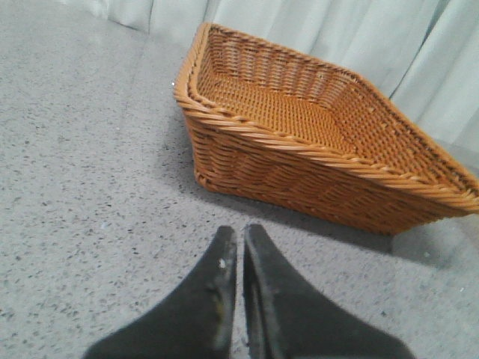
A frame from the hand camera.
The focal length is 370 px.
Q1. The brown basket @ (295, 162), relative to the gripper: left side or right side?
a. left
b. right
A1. b.

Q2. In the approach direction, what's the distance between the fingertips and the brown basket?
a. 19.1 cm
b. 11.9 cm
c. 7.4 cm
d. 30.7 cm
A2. b.

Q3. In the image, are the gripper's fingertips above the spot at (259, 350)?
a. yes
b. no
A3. a.

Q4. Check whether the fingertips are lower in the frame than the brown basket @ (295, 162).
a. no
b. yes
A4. b.

